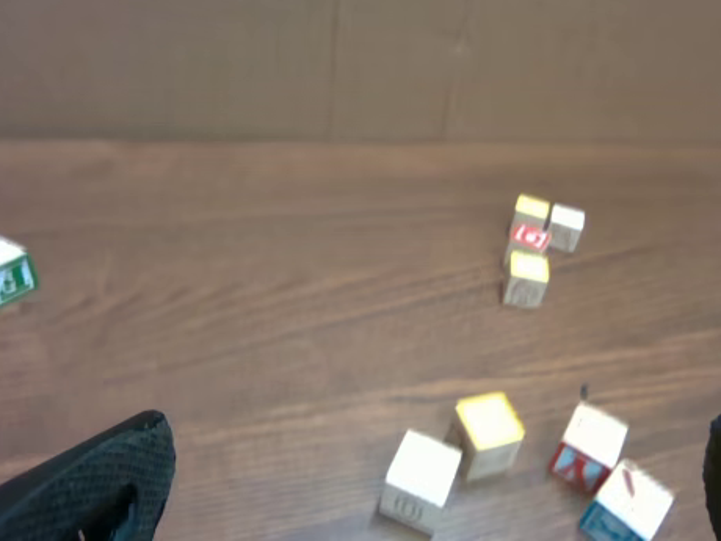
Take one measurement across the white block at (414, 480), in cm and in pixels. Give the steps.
Real size ≈ 3.1 cm
Edges: (387, 470), (448, 493)
Size in pixels = √((448 − 387)² + (493 − 470)²) = 65 px
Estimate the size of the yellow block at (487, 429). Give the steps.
Real size ≈ 4.4 cm
Edges: (480, 393), (497, 473)
Size in pixels = √((497 − 480)² + (473 − 393)²) = 82 px
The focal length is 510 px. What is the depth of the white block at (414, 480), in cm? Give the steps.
Distance = focal length × real size ÷ size in pixels = 510 × 3.1 ÷ 65 = 24.3 cm
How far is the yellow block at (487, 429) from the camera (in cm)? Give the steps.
Distance = focal length × real size ÷ size in pixels = 510 × 4.4 ÷ 82 = 27.4 cm
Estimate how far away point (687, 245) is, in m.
0.536
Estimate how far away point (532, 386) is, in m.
0.344
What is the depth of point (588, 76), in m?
0.674
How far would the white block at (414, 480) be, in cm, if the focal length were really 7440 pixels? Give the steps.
Distance = focal length × real size ÷ size in pixels = 7440 × 3.1 ÷ 65 = 354.8 cm
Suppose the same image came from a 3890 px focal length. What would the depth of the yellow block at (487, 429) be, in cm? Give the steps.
Distance = focal length × real size ÷ size in pixels = 3890 × 4.4 ÷ 82 = 208.7 cm
